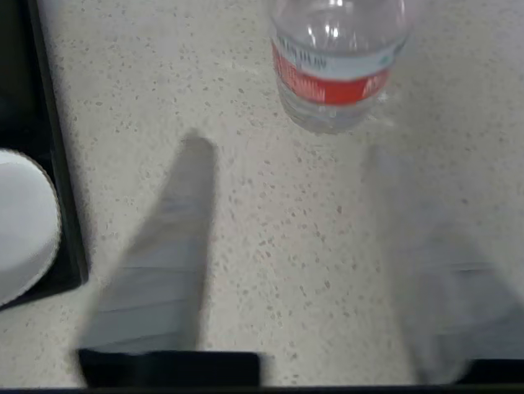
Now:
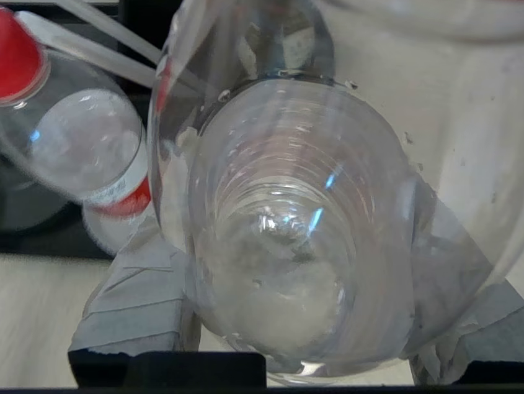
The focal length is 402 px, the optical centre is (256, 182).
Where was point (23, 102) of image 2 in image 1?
out of view
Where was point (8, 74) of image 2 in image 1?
out of view
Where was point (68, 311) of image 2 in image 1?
out of view
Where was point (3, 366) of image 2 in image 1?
out of view
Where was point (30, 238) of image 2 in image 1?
out of view
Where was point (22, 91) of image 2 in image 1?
out of view
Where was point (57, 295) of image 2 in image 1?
out of view
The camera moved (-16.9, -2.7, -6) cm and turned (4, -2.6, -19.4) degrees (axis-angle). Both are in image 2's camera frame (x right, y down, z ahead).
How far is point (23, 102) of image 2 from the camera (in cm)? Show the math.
Match in image 1: out of view, so can't triangulate
Estimated depth ≈ 17.5 cm
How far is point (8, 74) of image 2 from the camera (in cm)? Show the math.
Match in image 1: out of view, so can't triangulate
Estimated depth ≈ 15.8 cm
